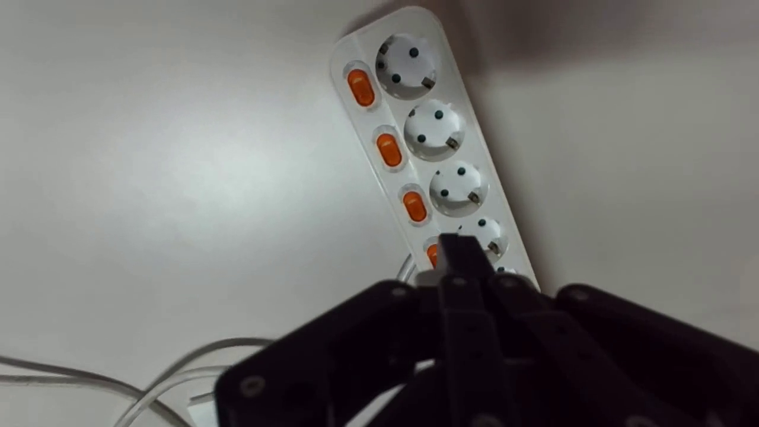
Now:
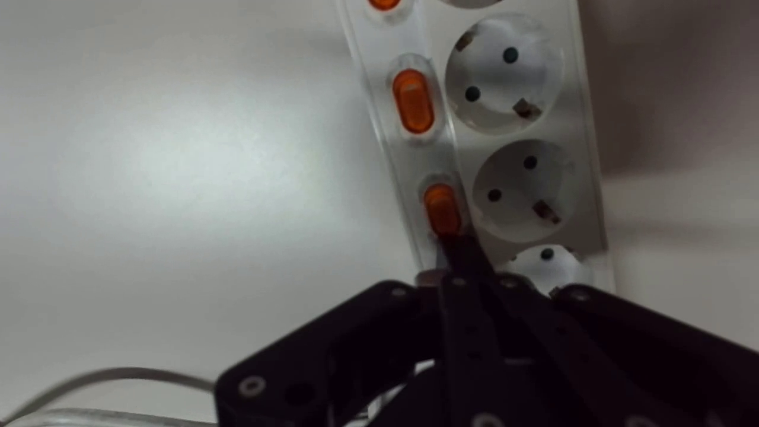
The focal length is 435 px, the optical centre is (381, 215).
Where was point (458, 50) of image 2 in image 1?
[409, 117]
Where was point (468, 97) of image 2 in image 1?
[419, 140]
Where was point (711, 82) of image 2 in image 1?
[562, 108]
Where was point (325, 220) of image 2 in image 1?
[345, 222]
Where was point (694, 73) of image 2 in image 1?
[551, 104]
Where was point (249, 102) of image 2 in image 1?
[291, 158]
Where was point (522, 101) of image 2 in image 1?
[449, 138]
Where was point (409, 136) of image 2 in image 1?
[389, 168]
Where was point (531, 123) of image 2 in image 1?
[455, 151]
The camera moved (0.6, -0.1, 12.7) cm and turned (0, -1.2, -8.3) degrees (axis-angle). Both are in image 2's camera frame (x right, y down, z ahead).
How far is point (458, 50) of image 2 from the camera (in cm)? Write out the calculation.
Match in image 1: (409, 117)
Lens distortion: small
With the camera's turn undone = (409, 117) rotated by (0, 1.2, 8.3) degrees = (432, 123)
Disparity in y = 123 − 50 = 73 px
Pixels from centre = 123 − 215 = -92 px
Depth = (focal length × move down − pixels from centre × move ahead) / disparity = (435 × (-0.1) − (-92) × 12.7) / 73 = (-43.5 − (-1168.4)) / 73 = 1124.9 / 73 = 15.4 cm
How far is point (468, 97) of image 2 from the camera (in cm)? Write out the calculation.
Match in image 1: (419, 140)
Lens distortion: small
With the camera's turn undone = (419, 140) rotated by (0, 1.2, 8.3) degrees = (439, 147)
Disparity in y = 147 − 97 = 50 px
Pixels from centre = 147 − 215 = -68 px
Depth = (focal length × move down − pixels from centre × move ahead) / disparity = (435 × (-0.1) − (-68) × 12.7) / 50 = (-43.5 − (-863.6)) / 50 = 820.1 / 50 = 16.4 cm
